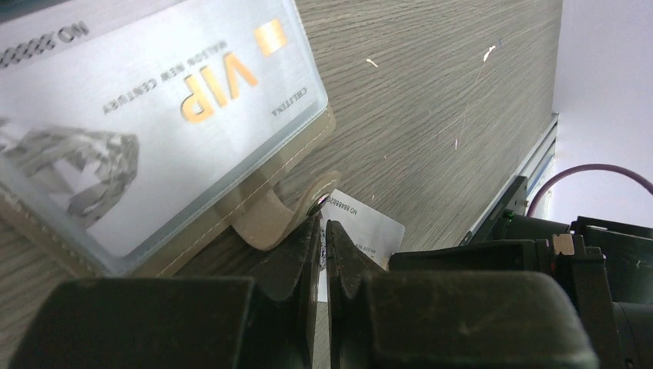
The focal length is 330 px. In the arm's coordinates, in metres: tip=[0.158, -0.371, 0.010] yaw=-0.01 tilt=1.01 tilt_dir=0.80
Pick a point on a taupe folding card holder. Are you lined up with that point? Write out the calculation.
Taupe folding card holder: at (166, 111)
Where the gripper would land if it went straight down: (320, 226)
Error right in the image ≈ -0.066 m
Error up in the image ≈ 0.050 m
Image right, in the arm's axes = (cos(yaw), sin(yaw)) = (cos(-0.01), sin(-0.01)) = (1.000, -0.010)
Image up, in the arm's axes = (-sin(yaw), cos(yaw)) = (0.010, 1.000)
Move = error right × image right + error up × image up = -0.066 × (1.000, -0.010) + 0.050 × (0.010, 1.000) = (-0.066, 0.051) m
Target = tip + move = (0.158, -0.371) + (-0.066, 0.051) = (0.092, -0.320) m
Length of the move = √((-0.066)² + 0.051²) = 0.083 m
Lined up (within 0.02 m)? 0.083 ≥ 0.02, so no
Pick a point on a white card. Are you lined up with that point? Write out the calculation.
White card: at (375, 232)
Where the gripper would land if it went straight down: (320, 226)
Error right in the image ≈ 0.050 m
Error up in the image ≈ -0.017 m
Image right, in the arm's axes = (cos(yaw), sin(yaw)) = (cos(-0.01), sin(-0.01)) = (1.000, -0.010)
Image up, in the arm's axes = (-sin(yaw), cos(yaw)) = (0.010, 1.000)
Move = error right × image right + error up × image up = 0.050 × (1.000, -0.010) + (-0.017) × (0.010, 1.000) = (0.050, -0.018) m
Target = tip + move = (0.158, -0.371) + (0.050, -0.018) = (0.208, -0.389) m
Length of the move = √(0.050² + (-0.018)²) = 0.053 m
Lined up (within 0.02 m)? 0.053 ≥ 0.02, so no
